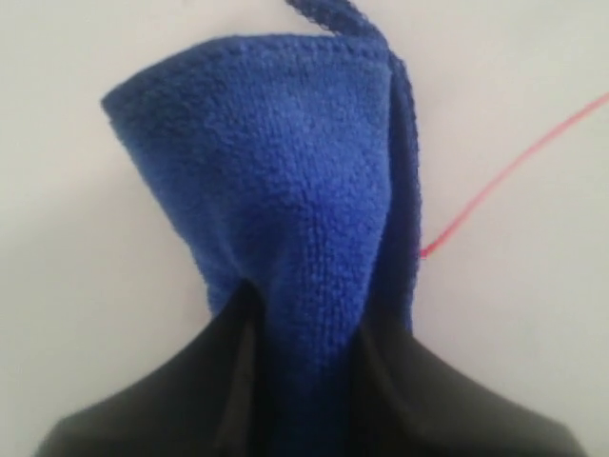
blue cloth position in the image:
<296, 190>
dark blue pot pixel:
Not in the image.
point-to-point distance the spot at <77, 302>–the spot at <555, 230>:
147 mm.
